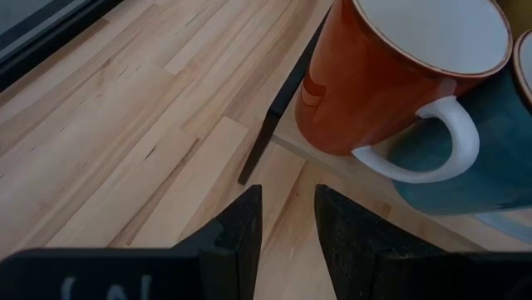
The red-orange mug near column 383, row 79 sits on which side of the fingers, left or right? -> right
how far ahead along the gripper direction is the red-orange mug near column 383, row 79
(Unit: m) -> 0.038
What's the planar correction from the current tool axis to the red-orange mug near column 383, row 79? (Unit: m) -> 0.046 right, 0.044 up
